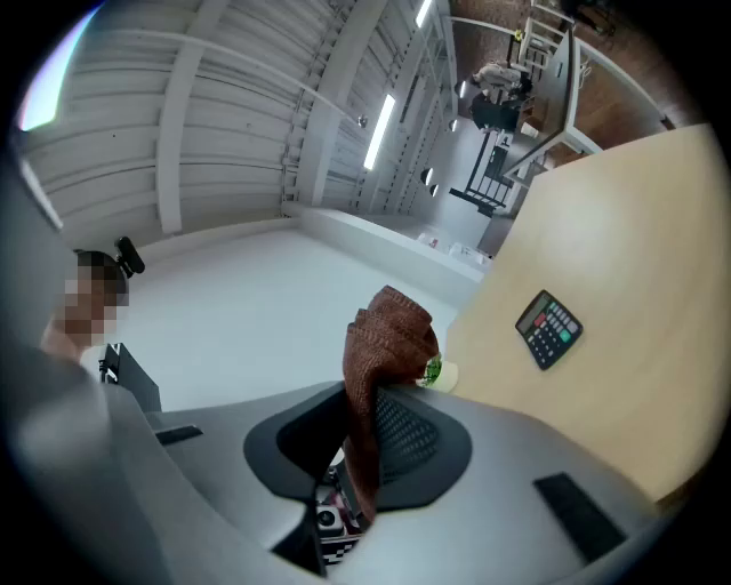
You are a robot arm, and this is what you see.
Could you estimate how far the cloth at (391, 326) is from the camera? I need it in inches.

About 3.9in

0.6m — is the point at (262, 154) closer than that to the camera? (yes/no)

No

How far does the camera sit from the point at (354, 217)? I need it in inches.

About 80.1in

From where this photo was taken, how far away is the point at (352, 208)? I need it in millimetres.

About 3593mm

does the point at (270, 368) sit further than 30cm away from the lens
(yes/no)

Yes

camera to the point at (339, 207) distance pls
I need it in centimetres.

About 318.8cm

